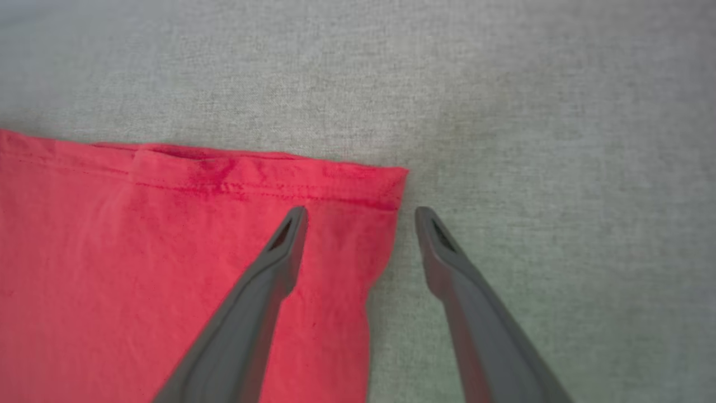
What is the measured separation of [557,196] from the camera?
0.113 m

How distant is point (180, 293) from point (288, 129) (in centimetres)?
9.6

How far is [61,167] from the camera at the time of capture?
0.509ft

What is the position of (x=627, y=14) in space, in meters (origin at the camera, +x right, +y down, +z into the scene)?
(0.125, -0.085, 0.119)

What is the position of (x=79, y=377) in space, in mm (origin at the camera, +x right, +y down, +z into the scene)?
(-151, 97, 138)

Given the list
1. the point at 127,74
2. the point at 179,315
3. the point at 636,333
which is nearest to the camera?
the point at 636,333

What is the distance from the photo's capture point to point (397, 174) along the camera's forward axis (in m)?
0.125

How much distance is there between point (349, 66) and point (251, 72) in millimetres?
53

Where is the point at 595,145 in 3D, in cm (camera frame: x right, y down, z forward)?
(10.1, -2.2, 11.3)

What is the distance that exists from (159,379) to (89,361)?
4.5 centimetres

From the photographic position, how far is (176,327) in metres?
0.131

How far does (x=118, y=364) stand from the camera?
13.5 cm

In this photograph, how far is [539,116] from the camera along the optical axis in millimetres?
118

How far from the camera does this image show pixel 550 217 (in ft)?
0.369

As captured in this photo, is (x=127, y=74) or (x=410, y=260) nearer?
(x=410, y=260)

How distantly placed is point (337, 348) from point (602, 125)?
150mm

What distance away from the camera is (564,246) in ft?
0.362

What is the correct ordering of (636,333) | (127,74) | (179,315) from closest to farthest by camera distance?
(636,333) < (179,315) < (127,74)

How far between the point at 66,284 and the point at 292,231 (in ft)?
0.503

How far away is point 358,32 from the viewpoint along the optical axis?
139mm

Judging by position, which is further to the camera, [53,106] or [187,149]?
[53,106]

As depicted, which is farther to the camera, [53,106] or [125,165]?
[53,106]

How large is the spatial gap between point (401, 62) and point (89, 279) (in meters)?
0.197
